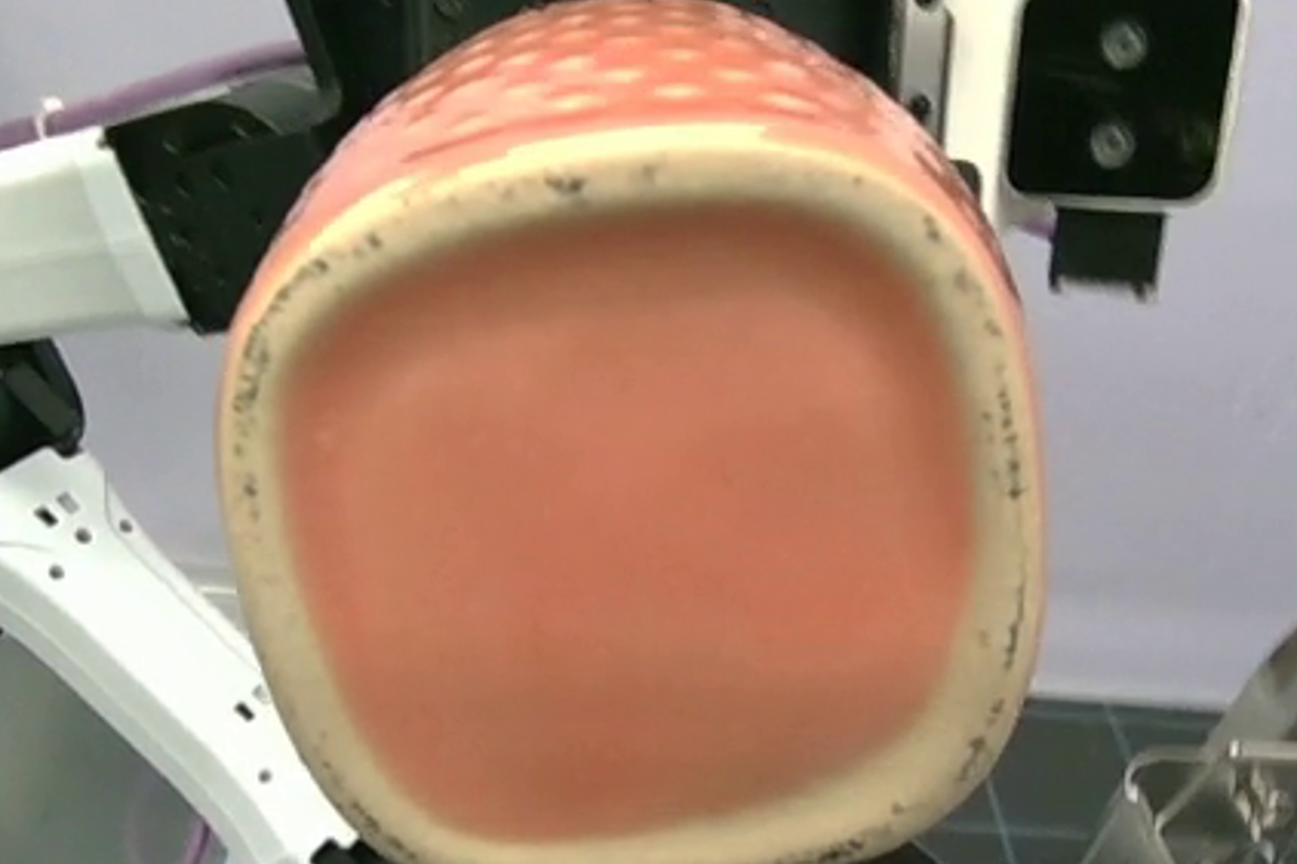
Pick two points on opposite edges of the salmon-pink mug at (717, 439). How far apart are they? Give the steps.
Real span ~ 4.8 cm
Edge pixels: (226, 501), (1034, 400)
Span in pixels = sqrt((1034 - 226)**2 + (501 - 400)**2) = 814 px
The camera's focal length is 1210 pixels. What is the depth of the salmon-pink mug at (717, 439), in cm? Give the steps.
Depth = focal length * real span / span in pixels = 1210 * 4.8 / 814 = 7.1 cm
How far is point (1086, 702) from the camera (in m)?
0.865
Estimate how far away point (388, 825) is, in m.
0.079
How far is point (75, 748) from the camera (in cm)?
67.1
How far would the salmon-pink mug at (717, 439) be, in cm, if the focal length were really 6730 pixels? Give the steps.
Depth = focal length * real span / span in pixels = 6730 * 4.8 / 814 = 39.7 cm
